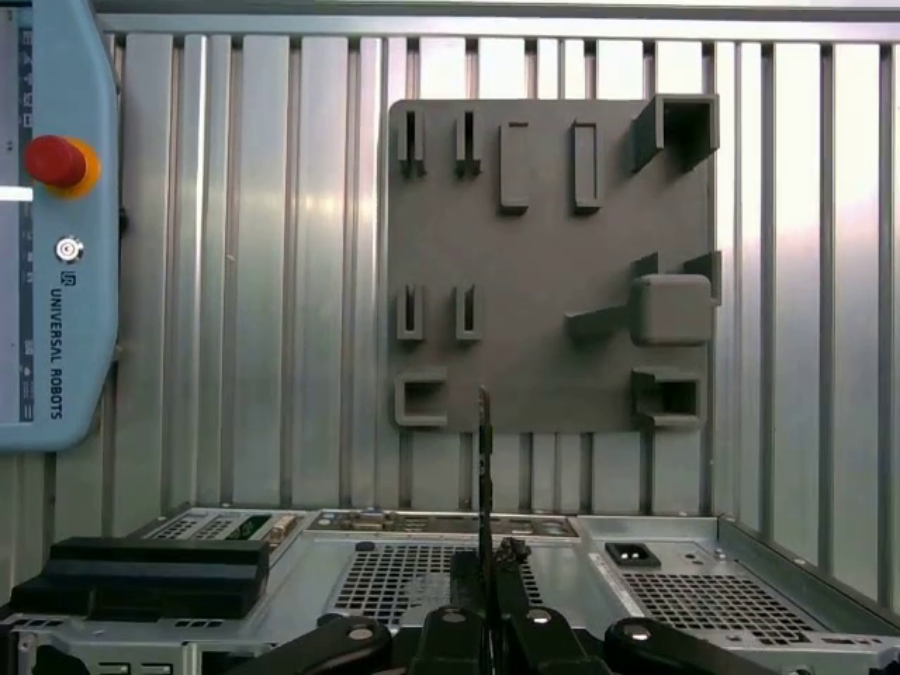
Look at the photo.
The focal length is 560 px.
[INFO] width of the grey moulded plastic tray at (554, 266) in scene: 19.9 centimeters.
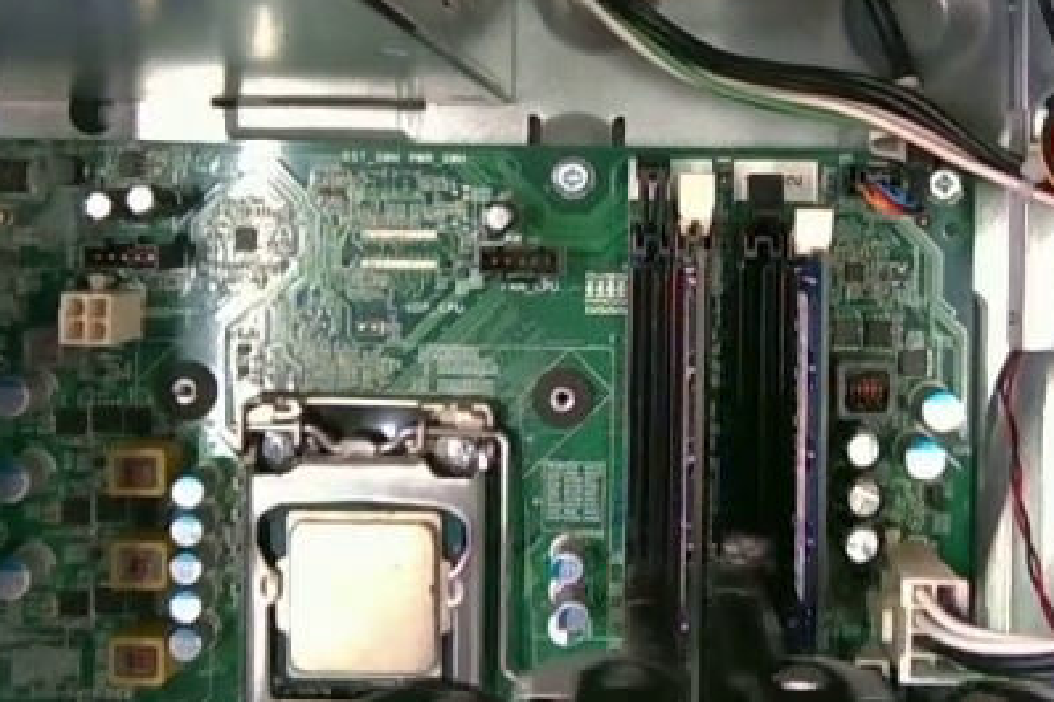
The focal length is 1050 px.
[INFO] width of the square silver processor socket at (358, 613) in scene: 3.1 centimeters.
